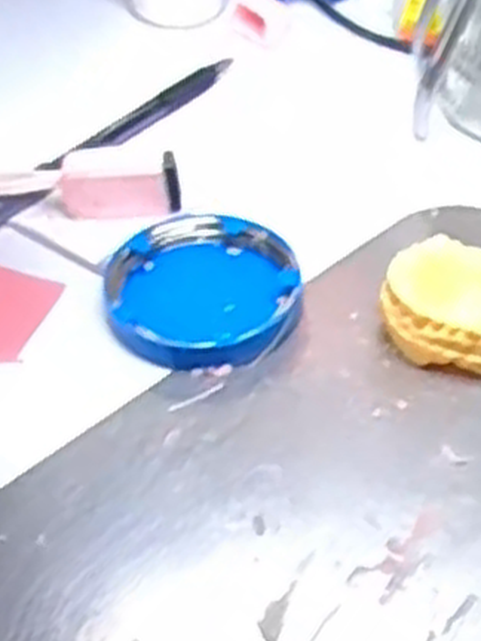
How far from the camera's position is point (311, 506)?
359mm

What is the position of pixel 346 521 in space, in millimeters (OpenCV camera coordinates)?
(37, 70, 351)

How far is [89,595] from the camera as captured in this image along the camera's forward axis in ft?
1.107

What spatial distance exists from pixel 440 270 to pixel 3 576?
20.3 centimetres

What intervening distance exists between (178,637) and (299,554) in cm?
5.0

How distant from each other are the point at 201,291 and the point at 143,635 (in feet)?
0.522

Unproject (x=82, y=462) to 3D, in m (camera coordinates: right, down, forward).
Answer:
(-0.057, 0.052, 0.377)

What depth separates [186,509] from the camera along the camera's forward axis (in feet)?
1.180

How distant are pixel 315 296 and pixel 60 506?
141 millimetres

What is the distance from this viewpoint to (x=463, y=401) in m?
0.391

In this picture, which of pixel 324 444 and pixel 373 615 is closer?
pixel 373 615

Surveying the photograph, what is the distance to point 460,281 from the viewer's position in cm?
41.3

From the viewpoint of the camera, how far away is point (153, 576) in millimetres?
340

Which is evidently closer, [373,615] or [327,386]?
[373,615]

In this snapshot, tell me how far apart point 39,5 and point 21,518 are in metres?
0.401

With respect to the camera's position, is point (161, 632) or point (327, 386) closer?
point (161, 632)

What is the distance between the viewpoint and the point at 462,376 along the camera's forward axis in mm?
399

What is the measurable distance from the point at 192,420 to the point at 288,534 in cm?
6.3

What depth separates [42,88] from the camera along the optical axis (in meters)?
0.706

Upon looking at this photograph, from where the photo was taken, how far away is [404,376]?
1.313 ft

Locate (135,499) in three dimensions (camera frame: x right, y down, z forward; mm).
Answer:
(-37, 63, 363)
